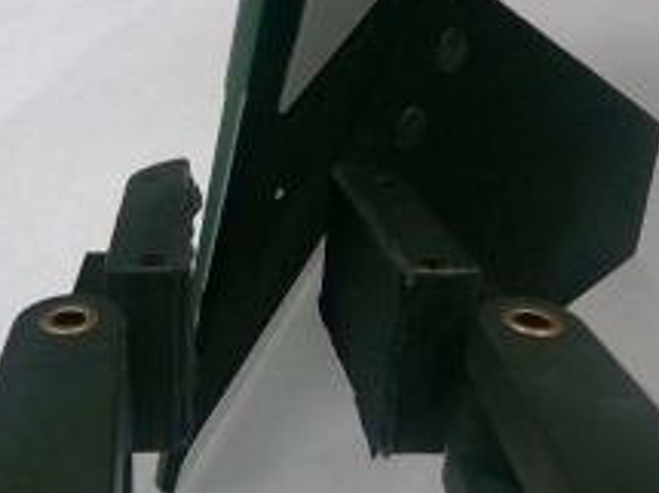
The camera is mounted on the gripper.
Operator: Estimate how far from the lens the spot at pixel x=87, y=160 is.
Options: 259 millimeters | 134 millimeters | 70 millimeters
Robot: 259 millimeters
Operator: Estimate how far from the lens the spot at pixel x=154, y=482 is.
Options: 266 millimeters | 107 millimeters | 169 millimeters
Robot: 169 millimeters
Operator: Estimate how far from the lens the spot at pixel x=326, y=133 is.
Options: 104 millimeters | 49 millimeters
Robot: 104 millimeters
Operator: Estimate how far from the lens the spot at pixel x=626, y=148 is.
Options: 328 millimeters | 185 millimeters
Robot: 185 millimeters
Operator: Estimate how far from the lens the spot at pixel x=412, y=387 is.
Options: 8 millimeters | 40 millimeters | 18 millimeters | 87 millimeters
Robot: 87 millimeters
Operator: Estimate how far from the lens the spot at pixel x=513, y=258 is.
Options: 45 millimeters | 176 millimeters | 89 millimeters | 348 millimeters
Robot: 176 millimeters
